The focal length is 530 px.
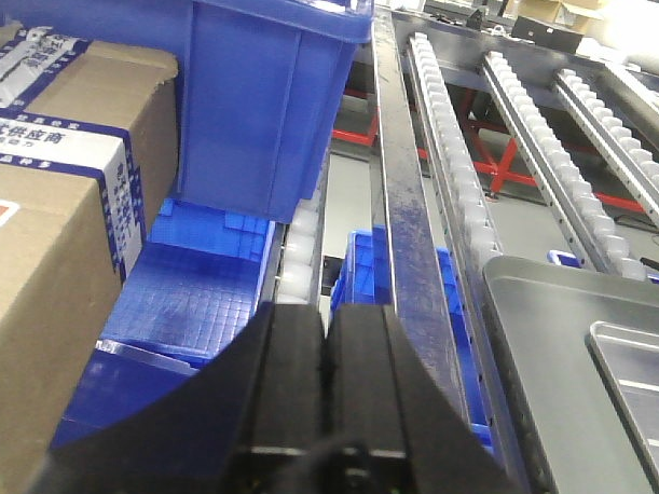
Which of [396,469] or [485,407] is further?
[485,407]

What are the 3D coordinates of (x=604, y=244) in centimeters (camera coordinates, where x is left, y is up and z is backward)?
(-26.6, 0.3, -52.6)

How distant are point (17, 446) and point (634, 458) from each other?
1.028 feet

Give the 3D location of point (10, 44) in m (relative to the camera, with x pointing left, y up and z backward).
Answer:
(0.191, 0.121, -0.311)

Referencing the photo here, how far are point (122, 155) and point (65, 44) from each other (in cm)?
10.8

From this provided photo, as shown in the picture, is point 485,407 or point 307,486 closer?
point 307,486

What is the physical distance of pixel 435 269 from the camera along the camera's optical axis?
1.343 feet

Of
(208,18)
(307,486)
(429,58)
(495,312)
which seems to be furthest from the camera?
(429,58)

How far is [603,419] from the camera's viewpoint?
0.33 m

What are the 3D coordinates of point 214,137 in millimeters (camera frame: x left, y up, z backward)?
(82, 78, -371)

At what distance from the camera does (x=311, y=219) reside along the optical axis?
1.459 feet

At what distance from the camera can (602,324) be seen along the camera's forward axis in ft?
1.31

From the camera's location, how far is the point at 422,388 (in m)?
0.09

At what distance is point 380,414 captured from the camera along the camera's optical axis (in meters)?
0.08

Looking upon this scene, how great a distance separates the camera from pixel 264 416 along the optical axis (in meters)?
0.08

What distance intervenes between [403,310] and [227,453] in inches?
11.99

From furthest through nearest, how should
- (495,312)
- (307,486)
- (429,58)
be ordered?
(429,58), (495,312), (307,486)

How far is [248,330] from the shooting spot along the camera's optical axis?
10.5 centimetres

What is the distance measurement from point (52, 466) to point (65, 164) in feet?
0.69

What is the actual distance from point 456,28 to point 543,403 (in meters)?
0.88

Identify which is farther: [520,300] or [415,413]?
[520,300]

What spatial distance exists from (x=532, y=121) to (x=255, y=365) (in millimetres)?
786

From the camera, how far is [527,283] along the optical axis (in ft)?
1.37
